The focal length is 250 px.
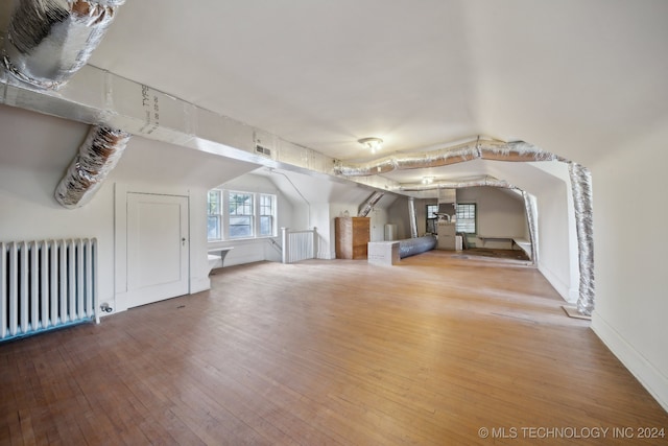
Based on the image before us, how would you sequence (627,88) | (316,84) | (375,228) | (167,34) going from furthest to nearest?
1. (375,228)
2. (316,84)
3. (167,34)
4. (627,88)

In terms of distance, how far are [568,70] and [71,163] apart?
447cm

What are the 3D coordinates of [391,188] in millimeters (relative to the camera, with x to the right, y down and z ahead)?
(1870, -1112, 8172)

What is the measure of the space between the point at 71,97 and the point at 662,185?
4.08m

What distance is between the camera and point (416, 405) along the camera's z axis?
1.63m

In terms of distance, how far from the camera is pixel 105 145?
90.1 inches

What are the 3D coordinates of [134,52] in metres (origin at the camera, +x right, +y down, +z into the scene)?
(-1.44, -1.23, 1.83)

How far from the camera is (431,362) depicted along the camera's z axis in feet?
7.00

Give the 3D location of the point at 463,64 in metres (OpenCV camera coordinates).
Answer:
(1.00, -1.21, 1.94)

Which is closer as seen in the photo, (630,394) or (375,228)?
(630,394)

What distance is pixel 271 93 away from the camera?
2.44 metres

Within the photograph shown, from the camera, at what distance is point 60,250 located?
2.84m

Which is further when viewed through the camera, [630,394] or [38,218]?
[38,218]

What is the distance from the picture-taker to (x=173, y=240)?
400cm

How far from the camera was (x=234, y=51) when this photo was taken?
71.3 inches

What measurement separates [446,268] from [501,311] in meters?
2.90

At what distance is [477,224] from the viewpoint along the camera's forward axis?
10031 mm

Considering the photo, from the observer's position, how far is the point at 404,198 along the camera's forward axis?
38.1 ft

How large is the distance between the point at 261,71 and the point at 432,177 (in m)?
6.37

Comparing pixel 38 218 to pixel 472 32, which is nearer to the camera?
pixel 472 32

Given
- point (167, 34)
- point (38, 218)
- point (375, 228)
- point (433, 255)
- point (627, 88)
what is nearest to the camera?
point (627, 88)

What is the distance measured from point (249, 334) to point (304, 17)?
277 cm

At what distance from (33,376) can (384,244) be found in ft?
20.0
